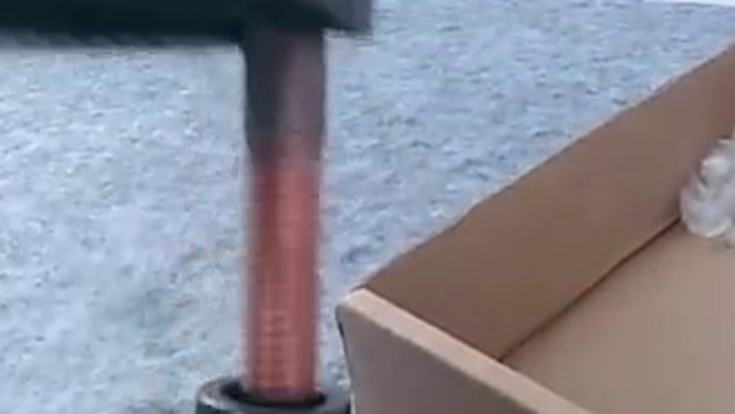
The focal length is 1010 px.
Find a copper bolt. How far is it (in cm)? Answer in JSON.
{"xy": [284, 59], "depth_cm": 10.4}
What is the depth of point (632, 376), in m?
0.210
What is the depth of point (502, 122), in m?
0.351
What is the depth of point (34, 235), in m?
0.319
